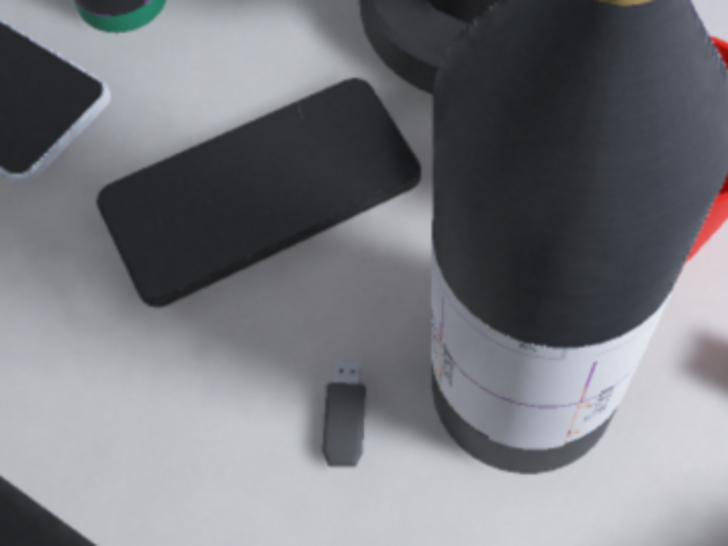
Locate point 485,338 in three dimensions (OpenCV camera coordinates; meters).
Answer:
(0.042, 0.022, 0.372)

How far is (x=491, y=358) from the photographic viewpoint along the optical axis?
0.385 metres

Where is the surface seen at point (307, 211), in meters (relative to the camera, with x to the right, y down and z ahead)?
(-0.028, -0.031, 0.552)

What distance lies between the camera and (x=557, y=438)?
450 millimetres

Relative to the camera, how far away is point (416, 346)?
527 mm

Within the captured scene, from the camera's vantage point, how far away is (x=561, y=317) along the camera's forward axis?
335mm

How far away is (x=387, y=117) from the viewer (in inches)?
22.59

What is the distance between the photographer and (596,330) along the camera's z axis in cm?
34.5

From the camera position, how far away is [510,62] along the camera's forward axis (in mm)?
273

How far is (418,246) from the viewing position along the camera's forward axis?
55.0cm

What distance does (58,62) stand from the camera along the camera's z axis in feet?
1.967
